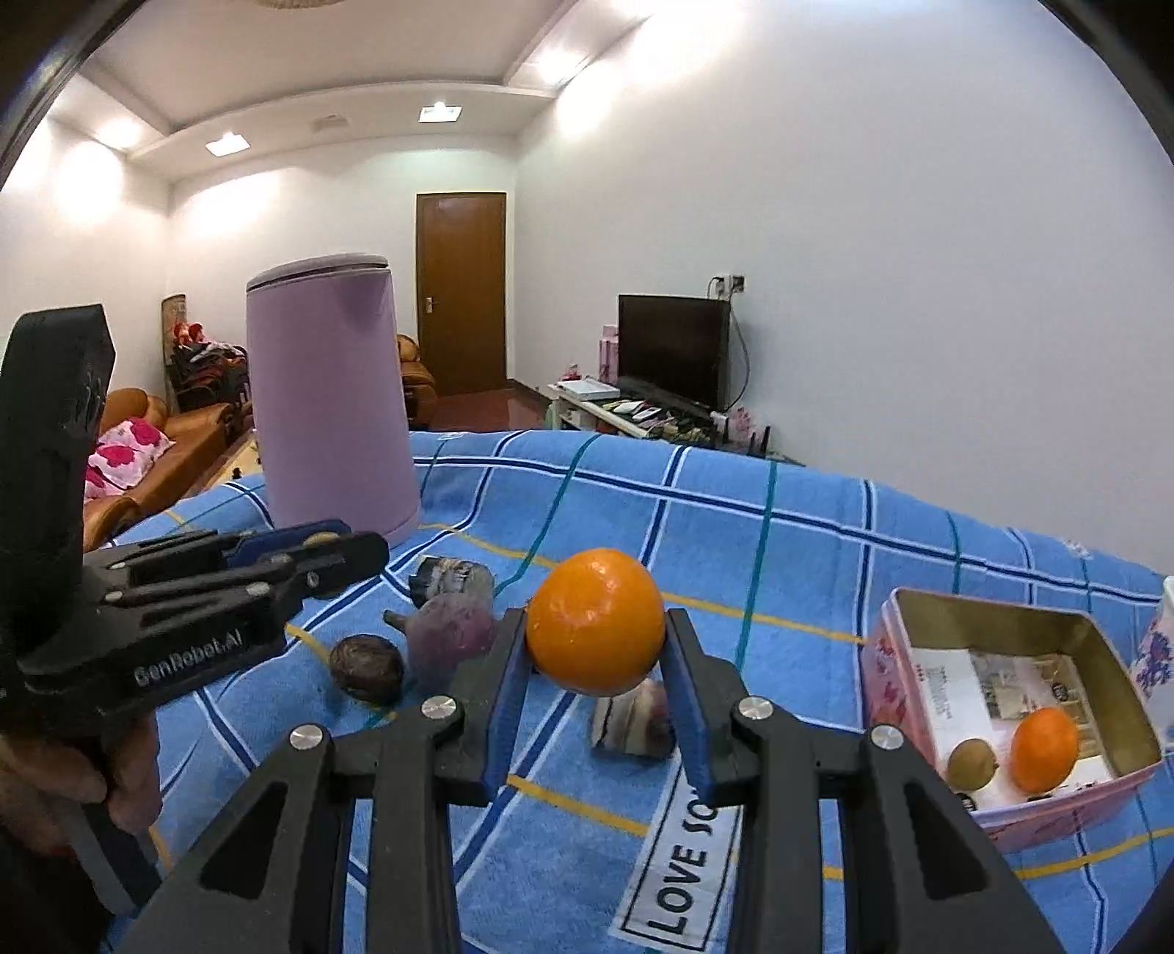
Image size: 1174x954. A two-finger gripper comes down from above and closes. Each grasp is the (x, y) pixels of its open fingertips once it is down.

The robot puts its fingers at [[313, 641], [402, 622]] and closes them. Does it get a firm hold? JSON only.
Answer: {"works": false, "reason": "misses"}

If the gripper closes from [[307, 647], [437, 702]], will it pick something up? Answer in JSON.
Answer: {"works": true}

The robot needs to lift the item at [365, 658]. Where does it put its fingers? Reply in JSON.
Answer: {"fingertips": [[313, 682], [423, 663]]}

